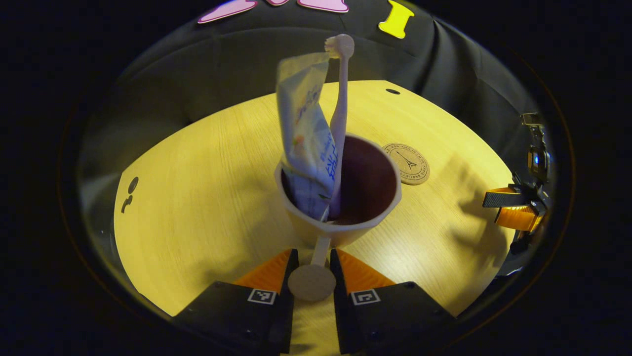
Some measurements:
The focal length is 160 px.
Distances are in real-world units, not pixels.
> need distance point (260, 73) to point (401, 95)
Approx. 45.3 cm
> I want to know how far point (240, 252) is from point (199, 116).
Approx. 38.5 cm
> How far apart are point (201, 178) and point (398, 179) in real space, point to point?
Approx. 25.1 cm
